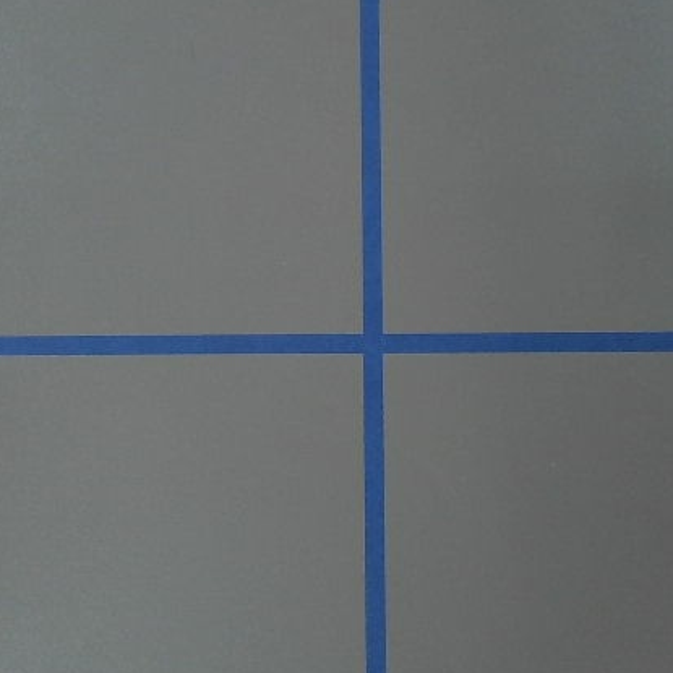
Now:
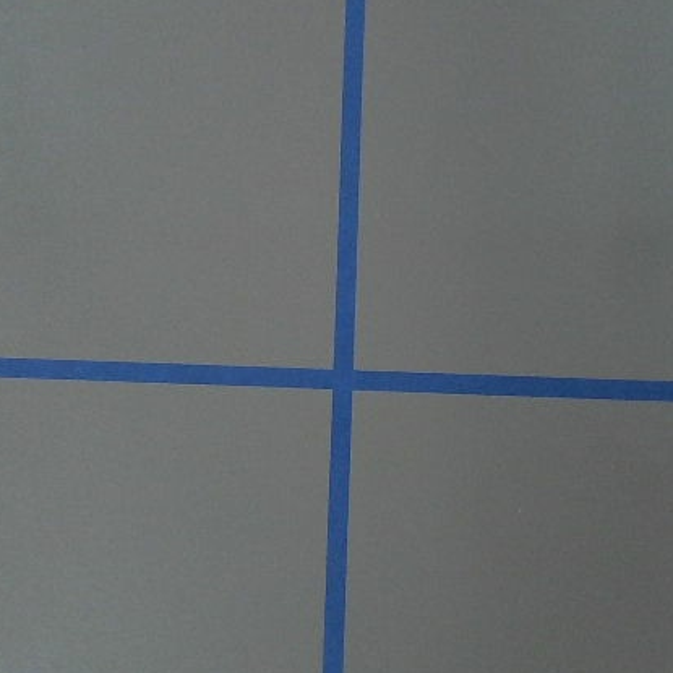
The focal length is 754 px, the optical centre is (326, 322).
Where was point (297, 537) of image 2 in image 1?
[334, 500]
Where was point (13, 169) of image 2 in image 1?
[41, 151]
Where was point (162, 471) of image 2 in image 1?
[199, 440]
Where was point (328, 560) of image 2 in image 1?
[366, 521]
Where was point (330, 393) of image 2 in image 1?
[360, 357]
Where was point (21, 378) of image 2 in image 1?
[56, 355]
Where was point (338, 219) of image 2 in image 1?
[361, 187]
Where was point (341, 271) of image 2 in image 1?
[367, 238]
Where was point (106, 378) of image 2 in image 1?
[140, 352]
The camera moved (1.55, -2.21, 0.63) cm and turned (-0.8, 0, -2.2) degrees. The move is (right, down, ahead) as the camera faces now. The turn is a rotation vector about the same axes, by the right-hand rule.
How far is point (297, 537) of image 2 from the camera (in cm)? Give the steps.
Match in image 1: (334, 500)
Lens distortion: small
Without the rotation = (334, 500) rotated by (0.8, 0, 2.2) degrees = (327, 489)
Disparity in y = 489 - 537 = -48 px
Pixels from centre = 489 - 322 = 167 px
Depth = (focal length * move down - pixels from centre * move ahead) / disparity = (754 * (-2.21) - 167 * 0.63) / (-48) = (-1666.34 - 105.21) / (-48) = -1771.55 / (-48) = 36.9 cm
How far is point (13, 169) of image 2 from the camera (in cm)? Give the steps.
Match in image 1: (41, 151)
Lens distortion: small
Without the rotation = (41, 151) rotated by (0.8, 0, 2.2) degrees = (47, 129)
Disparity in y = 129 - 169 = -40 px
Pixels from centre = 129 - 322 = -193 px
Depth = (focal length * move down - pixels from centre * move ahead) / disparity = (754 * (-2.21) - (-193) * 0.63) / (-40) = (-1666.34 - (-121.59)) / (-40) = -1544.75 / (-40) = 38.6 cm
